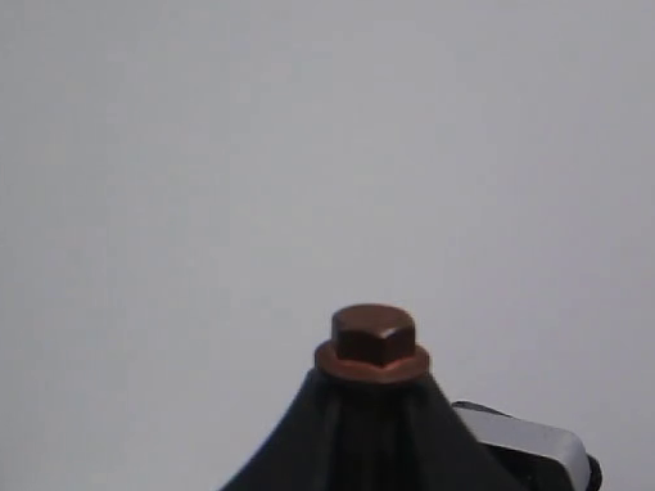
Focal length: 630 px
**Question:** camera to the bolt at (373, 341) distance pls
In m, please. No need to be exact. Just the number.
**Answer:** 0.10

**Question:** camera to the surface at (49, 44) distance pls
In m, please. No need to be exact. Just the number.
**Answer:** 0.66

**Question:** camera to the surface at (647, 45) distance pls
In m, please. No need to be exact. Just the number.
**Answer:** 0.54

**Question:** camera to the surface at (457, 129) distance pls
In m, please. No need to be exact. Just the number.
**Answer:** 0.59

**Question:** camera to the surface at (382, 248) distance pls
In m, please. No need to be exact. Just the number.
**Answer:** 0.62

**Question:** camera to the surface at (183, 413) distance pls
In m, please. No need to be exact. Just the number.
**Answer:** 0.69

